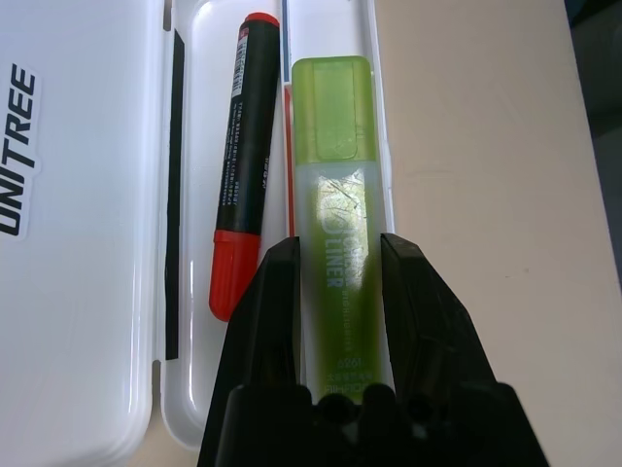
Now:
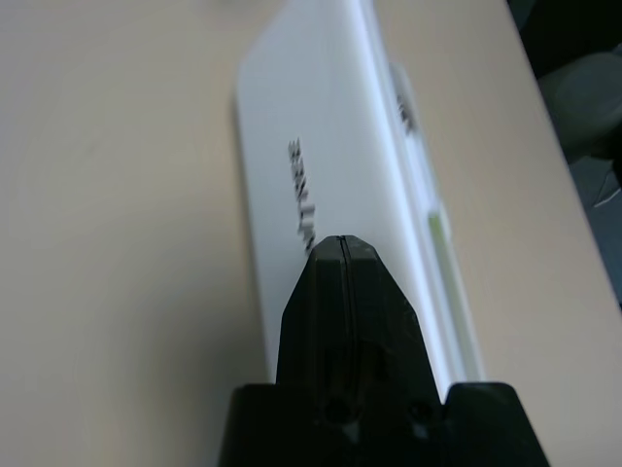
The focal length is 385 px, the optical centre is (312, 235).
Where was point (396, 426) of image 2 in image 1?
on the gripper
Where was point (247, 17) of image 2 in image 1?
out of view
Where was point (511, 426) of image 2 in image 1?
on the gripper
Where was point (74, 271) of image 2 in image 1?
out of view
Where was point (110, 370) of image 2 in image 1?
out of view
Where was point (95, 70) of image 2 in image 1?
out of view
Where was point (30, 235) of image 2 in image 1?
out of view
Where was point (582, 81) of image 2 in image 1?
out of view
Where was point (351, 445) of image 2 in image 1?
on the gripper
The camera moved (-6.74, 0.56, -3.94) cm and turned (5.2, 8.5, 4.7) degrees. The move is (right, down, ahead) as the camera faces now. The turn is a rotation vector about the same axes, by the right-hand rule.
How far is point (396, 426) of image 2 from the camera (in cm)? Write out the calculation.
Match in image 1: it moves with the camera, so can't triangulate
Depth by eye ≈ 5.9 cm
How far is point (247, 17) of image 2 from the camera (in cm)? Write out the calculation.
Match in image 1: out of view, so can't triangulate
Depth by eye ≈ 22.1 cm
